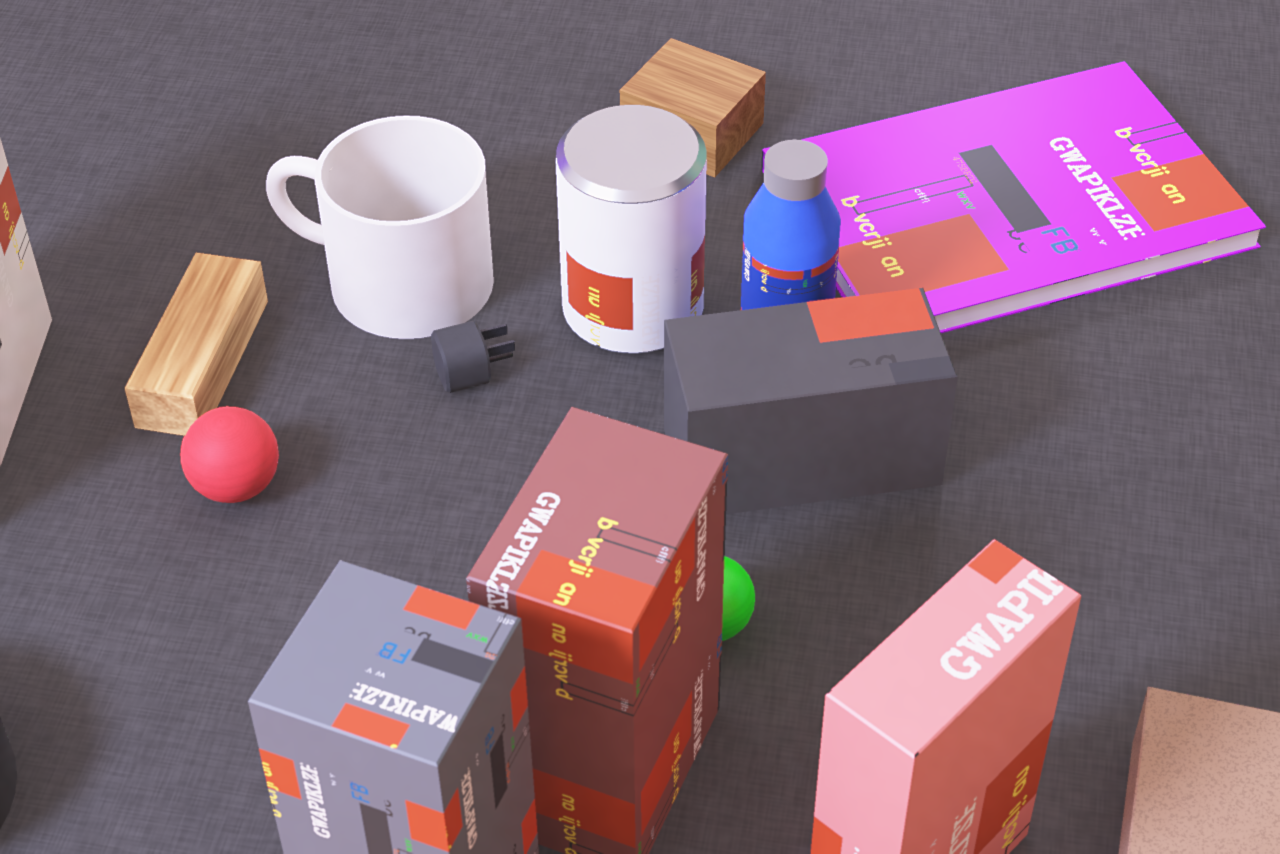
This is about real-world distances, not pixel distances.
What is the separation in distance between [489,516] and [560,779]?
0.660ft

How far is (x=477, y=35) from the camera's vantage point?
130.0 cm

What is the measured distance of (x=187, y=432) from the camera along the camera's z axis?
1025 millimetres

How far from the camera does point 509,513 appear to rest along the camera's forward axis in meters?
0.814

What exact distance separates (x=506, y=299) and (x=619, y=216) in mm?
123

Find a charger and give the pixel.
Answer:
[467, 354]

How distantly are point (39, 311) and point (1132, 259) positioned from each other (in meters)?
0.572

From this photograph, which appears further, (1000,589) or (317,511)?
(317,511)

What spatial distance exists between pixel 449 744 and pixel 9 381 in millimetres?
459

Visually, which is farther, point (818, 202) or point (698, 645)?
point (818, 202)

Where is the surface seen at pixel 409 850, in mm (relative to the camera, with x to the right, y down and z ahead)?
(-80, 147, 747)

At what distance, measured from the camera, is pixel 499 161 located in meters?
1.219

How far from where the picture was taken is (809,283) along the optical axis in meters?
1.053

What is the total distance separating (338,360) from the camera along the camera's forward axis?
1.110 m

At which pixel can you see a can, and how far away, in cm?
[631, 225], 104.2 cm

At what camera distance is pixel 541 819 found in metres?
0.893

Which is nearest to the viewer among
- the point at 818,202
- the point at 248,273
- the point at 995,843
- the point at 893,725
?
the point at 893,725

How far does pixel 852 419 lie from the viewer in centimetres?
100.1

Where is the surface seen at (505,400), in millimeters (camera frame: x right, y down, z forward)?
(-68, -13, 1089)
